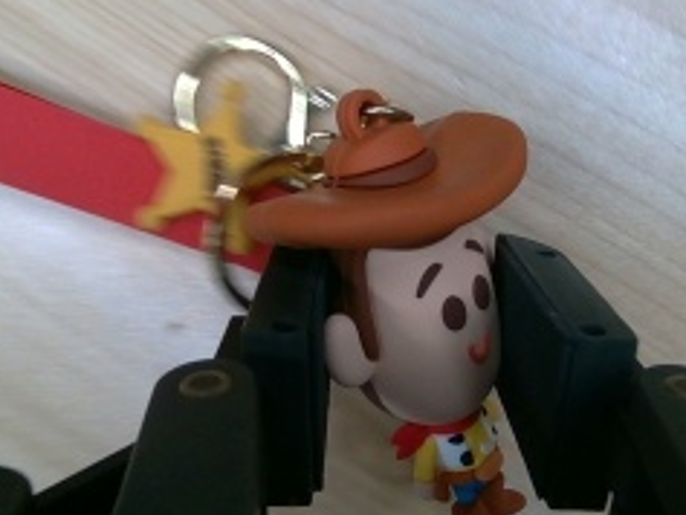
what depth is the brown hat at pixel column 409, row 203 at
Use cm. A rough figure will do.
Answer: 8
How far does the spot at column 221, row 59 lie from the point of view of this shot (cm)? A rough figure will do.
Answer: 12
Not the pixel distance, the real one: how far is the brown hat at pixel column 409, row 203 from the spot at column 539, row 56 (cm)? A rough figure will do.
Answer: 5
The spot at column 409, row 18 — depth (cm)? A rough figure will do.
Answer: 12
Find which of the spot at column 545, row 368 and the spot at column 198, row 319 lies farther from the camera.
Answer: spot at column 198, row 319
